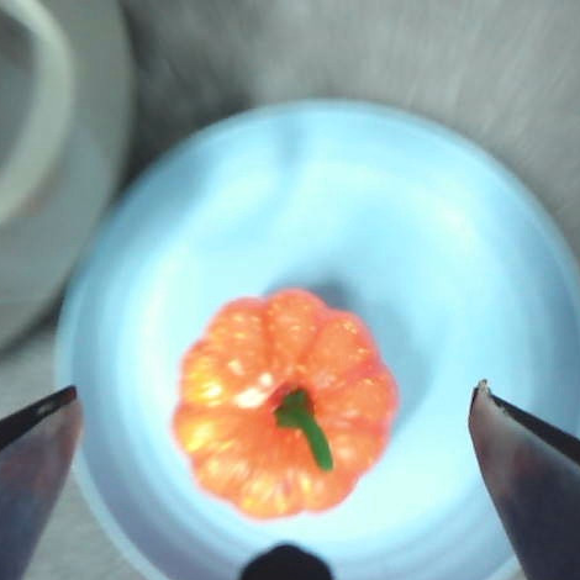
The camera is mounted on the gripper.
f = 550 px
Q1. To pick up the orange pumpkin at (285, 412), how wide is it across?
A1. around 7.2 centimetres

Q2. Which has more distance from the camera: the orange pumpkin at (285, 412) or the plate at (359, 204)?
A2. the plate

